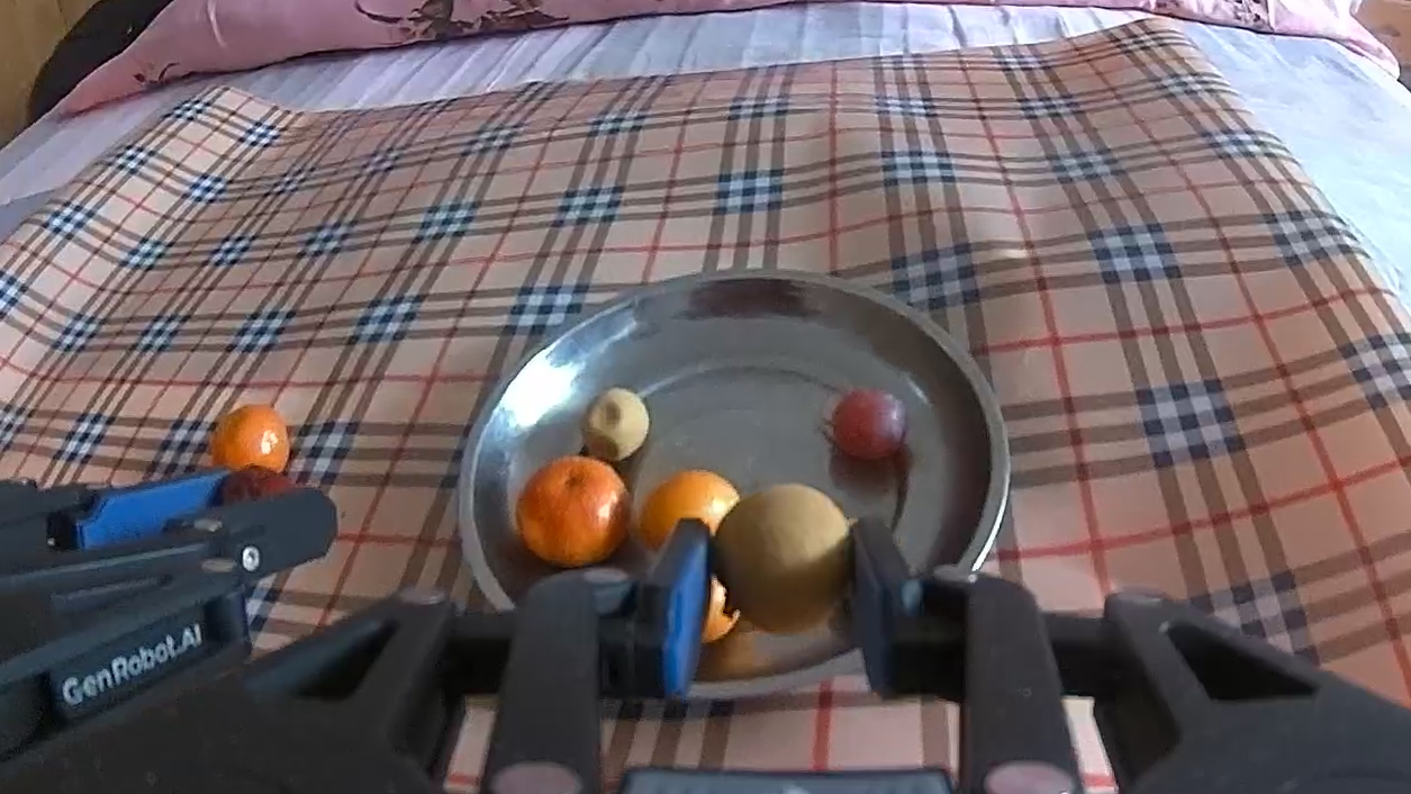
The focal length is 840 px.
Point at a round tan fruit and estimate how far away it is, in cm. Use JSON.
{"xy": [787, 562], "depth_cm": 12.4}
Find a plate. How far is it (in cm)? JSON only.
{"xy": [736, 363], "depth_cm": 38.4}
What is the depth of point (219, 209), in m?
0.583
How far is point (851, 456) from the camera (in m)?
0.340
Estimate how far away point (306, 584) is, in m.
0.300
